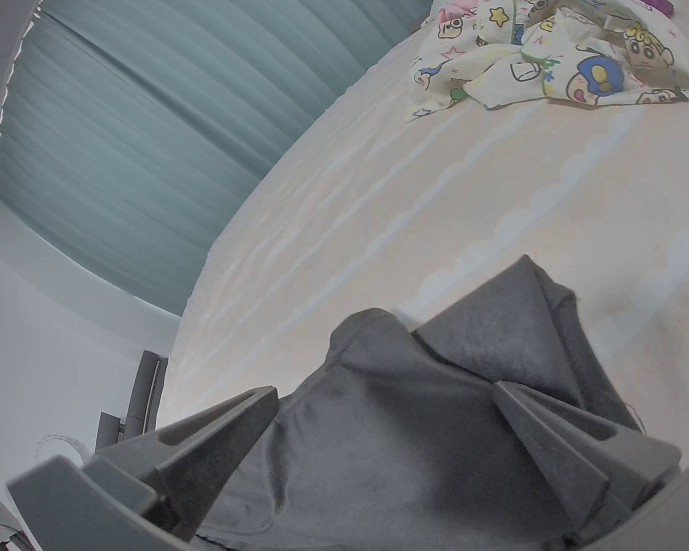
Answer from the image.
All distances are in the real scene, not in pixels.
Between point (x=358, y=148) and point (x=484, y=461), how far is it? Round it. Tell me briefly. 38 cm
Point (x=346, y=221) is how far from the camera? Round it. Tell me briefly. It's about 25 cm away.
Which is at less depth: point (x=340, y=63) or point (x=358, y=148)? Tell me briefly. Point (x=358, y=148) is closer.
